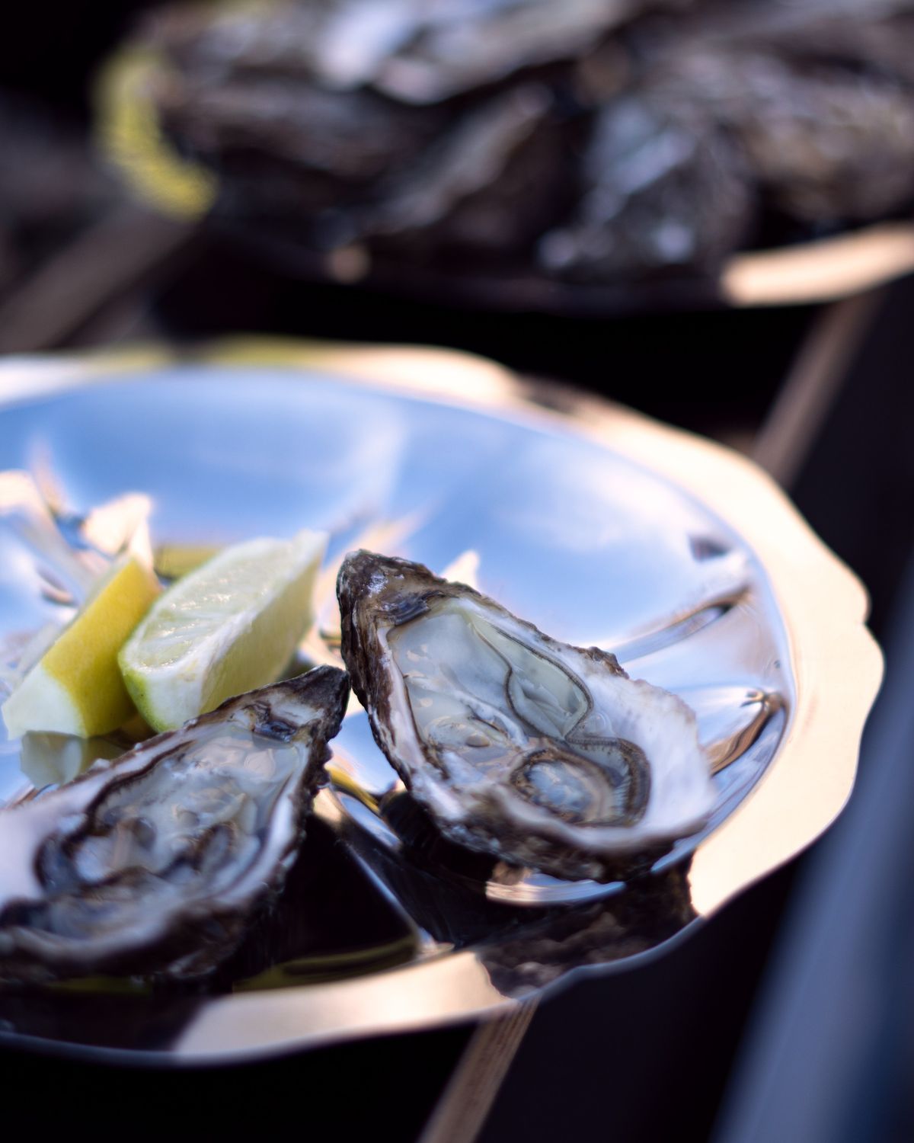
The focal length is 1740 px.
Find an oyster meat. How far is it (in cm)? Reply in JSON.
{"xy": [516, 726], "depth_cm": 35.1}
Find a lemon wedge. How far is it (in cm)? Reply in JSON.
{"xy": [222, 628], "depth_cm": 37.1}
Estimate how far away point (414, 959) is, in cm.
31.4
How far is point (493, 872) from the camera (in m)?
0.331
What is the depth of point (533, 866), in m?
0.324
